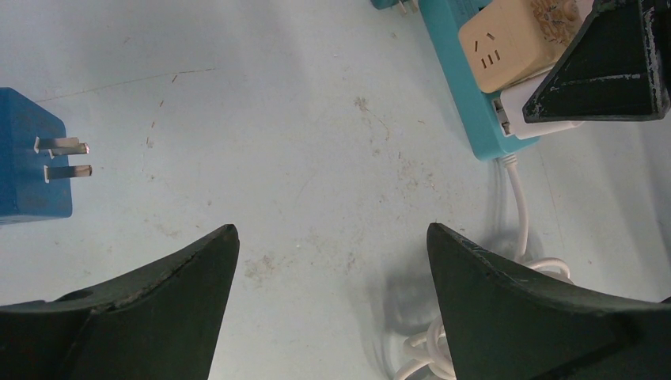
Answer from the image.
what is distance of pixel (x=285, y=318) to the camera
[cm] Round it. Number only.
24
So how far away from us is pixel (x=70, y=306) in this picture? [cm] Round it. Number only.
6
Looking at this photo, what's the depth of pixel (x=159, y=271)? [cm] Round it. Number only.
9
